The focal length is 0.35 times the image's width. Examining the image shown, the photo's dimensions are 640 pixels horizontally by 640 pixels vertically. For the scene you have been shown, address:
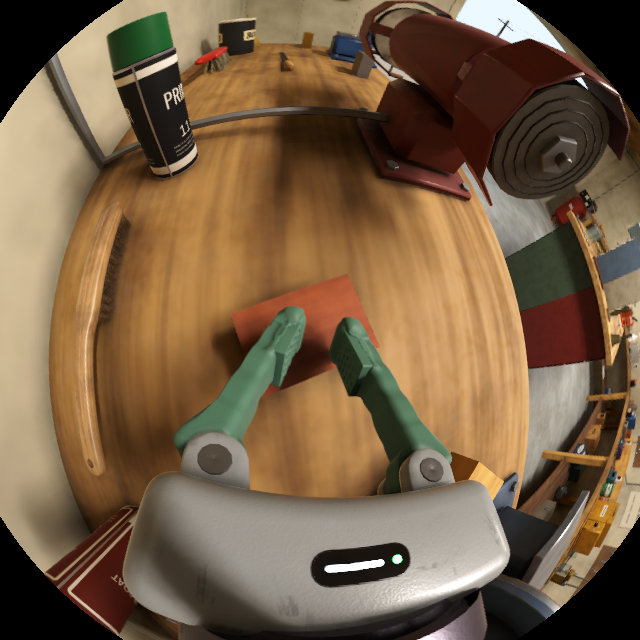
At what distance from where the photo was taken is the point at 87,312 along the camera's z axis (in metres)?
0.121

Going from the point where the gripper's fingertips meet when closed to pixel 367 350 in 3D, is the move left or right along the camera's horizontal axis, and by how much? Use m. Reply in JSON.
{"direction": "right", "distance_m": 0.025}

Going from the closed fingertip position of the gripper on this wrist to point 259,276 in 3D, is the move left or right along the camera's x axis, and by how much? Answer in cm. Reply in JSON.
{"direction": "left", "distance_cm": 5.2}

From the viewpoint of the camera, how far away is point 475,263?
0.248 metres

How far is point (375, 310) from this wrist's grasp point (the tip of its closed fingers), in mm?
88

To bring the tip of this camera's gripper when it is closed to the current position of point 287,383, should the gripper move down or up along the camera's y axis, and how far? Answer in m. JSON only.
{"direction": "down", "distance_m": 0.034}

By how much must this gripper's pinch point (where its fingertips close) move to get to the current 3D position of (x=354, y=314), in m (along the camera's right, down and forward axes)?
(0.026, -0.012, 0.027)

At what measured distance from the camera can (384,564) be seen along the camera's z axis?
2.2 centimetres

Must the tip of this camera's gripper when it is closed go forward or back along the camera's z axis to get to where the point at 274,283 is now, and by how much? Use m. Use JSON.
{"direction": "forward", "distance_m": 0.057}

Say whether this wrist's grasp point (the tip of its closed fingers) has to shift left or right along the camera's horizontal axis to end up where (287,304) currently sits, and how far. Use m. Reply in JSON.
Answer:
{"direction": "left", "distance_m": 0.021}

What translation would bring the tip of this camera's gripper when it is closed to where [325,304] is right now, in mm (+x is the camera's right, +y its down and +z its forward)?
(5, -19, 24)

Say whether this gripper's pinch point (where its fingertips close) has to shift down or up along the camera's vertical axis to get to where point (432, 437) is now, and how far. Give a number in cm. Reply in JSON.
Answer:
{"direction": "down", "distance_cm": 3.6}

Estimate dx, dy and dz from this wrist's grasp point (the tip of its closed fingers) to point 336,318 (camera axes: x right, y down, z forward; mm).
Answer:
(13, -9, 24)

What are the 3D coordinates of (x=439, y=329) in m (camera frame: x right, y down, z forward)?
(0.125, 0.010, 0.214)

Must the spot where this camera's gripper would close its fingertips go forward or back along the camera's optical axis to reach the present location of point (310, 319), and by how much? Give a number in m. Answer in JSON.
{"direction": "forward", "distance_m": 0.020}

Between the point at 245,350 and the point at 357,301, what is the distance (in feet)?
0.285

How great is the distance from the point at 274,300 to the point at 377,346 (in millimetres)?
81

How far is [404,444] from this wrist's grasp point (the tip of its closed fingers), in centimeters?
8.2

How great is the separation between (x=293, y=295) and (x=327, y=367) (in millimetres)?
55

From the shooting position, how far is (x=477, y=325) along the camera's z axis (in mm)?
226
